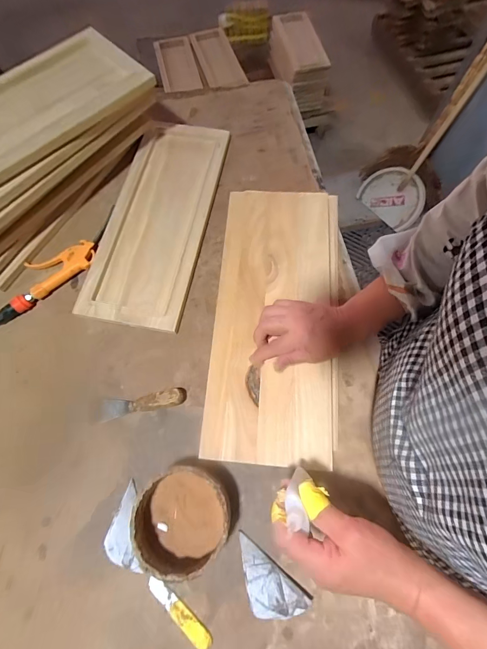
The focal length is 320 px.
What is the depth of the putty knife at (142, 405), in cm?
48.9
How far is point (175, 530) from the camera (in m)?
0.374
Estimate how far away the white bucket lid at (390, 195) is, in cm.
145.9
